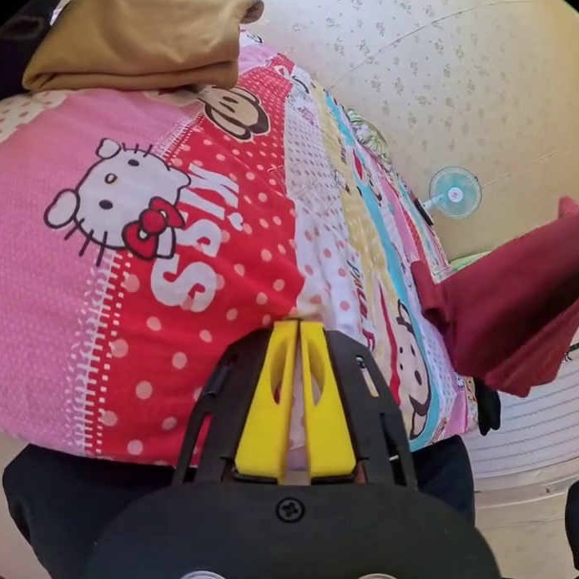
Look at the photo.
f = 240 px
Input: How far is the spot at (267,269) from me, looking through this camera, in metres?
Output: 0.145 meters
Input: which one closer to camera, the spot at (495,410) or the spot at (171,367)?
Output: the spot at (171,367)
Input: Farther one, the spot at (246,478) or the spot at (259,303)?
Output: the spot at (259,303)
